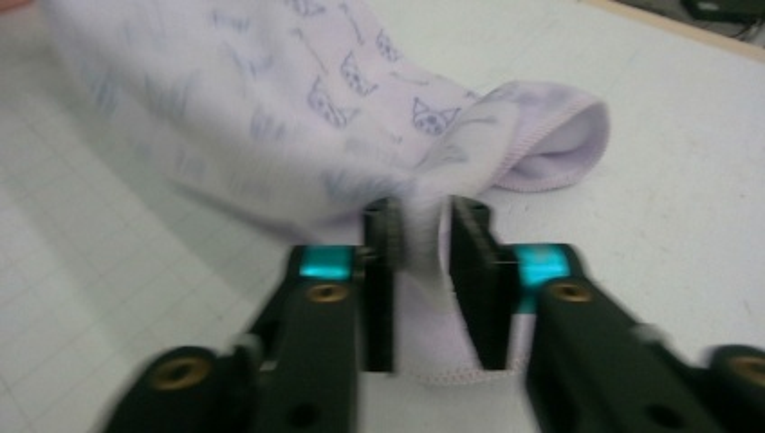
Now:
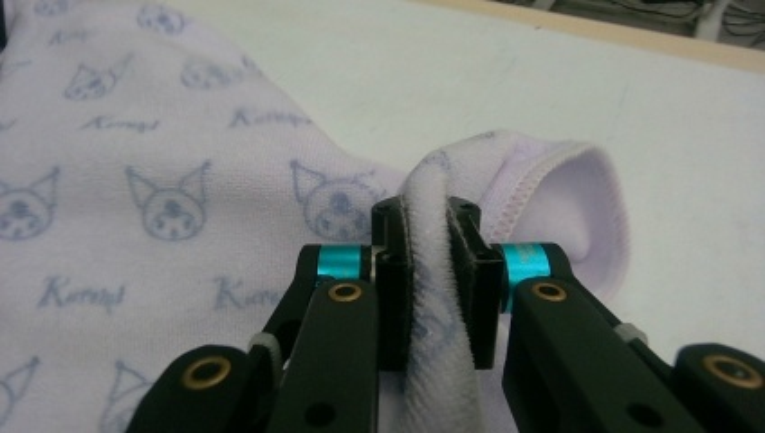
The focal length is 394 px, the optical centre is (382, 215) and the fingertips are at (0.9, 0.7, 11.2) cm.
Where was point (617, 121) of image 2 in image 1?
[624, 72]
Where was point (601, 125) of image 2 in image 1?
[612, 73]
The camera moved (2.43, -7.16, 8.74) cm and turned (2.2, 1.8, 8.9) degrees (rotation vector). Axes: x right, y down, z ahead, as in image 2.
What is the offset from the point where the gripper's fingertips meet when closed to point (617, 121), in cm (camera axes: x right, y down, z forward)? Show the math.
Match in image 1: (624, 72)
Lens distortion: small
Without the rotation = (624, 72) rotated by (-2.2, -1.8, -8.9) degrees = (581, 58)
Shift in y = 58 - 121 = -63 px
Pixels from centre = 58 - 215 = -157 px
Depth = (focal length * move down - pixels from centre * move ahead) / shift = (394 * (-7.16) - (-157) * 8.74) / (-63) = (-2821.04 - (-1372.18)) / (-63) = -1448.86 / (-63) = 23.0 cm
Right of the camera ~ 13.9 cm
Down from the camera ~ -5.6 cm
From the fingertips = (right, down, depth) - fingertips = (13.9, -5.6, 23.0) - (0.9, 0.7, 11.2) = (13.0, -6.3, 11.8) cm
Between the fingers? no
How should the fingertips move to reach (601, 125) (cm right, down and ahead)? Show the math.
Match in image 1: (612, 73)
Lens distortion: small
Without the rotation = (612, 73) rotated by (-2.2, -1.8, -8.9) degrees = (570, 60)
Shift in y = 60 - 125 = -65 px
Pixels from centre = 60 - 215 = -155 px
Depth = (focal length * move down - pixels from centre * move ahead) / shift = (394 * (-7.16) - (-155) * 8.74) / (-65) = (-2821.04 - (-1354.7)) / (-65) = -1466.34 / (-65) = 22.6 cm
Right of the camera ~ 12.7 cm
Down from the camera ~ -5.3 cm
From the fingertips = (right, down, depth) - fingertips = (12.7, -5.3, 22.6) - (0.9, 0.7, 11.2) = (11.8, -6.0, 11.4) cm
Between the fingers? no
